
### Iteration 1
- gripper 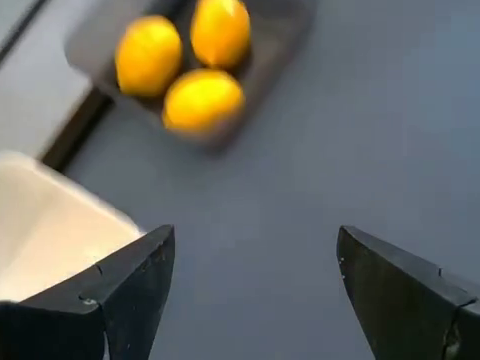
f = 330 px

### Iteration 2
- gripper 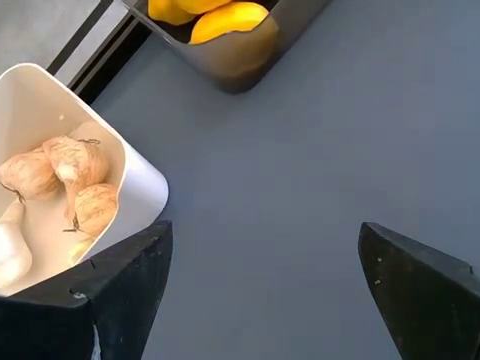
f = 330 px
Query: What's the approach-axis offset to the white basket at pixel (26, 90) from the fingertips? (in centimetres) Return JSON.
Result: {"answer_cm": 16.5}
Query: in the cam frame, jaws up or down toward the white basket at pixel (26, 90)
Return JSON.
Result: {"answer": "up"}
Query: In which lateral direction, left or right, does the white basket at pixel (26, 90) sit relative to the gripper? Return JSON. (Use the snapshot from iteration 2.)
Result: {"answer": "left"}
